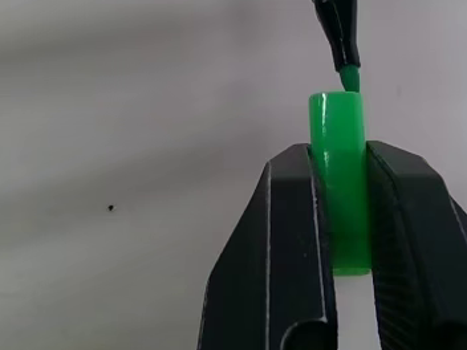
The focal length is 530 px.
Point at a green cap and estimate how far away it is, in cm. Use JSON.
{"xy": [338, 155], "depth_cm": 9.5}
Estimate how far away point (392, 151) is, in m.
0.091
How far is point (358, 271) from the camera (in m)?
0.090
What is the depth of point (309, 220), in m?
0.071
